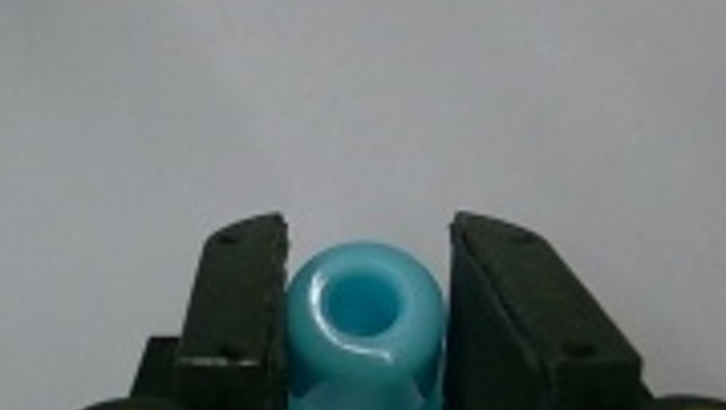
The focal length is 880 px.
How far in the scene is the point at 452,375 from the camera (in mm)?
95

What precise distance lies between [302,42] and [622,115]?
0.060m

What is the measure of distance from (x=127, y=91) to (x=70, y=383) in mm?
60

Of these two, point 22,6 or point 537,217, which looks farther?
point 22,6

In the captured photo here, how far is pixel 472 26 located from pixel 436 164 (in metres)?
0.034

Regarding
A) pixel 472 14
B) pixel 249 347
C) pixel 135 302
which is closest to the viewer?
pixel 249 347

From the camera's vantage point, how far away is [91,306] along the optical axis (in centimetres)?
13.7

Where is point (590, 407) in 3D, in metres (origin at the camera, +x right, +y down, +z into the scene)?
(0.018, 0.016, 0.072)

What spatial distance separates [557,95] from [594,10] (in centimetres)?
2.3

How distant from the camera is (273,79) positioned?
165 millimetres

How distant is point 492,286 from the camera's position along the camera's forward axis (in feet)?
0.279

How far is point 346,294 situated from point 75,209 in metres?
0.077

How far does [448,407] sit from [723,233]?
0.067 meters

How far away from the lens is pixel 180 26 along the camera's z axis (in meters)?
0.174

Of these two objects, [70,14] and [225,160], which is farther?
[70,14]

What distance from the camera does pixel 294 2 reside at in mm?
176

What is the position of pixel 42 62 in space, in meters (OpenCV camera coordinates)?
(-0.063, -0.028, 0.169)

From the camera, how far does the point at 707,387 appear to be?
12.7 cm

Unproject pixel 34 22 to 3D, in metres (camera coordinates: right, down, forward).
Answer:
(-0.067, -0.037, 0.177)

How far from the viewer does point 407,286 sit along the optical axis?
0.089m

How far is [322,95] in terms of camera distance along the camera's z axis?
16.2 centimetres

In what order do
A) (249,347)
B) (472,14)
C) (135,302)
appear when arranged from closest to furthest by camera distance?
(249,347) < (135,302) < (472,14)

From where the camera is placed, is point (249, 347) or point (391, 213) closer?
point (249, 347)
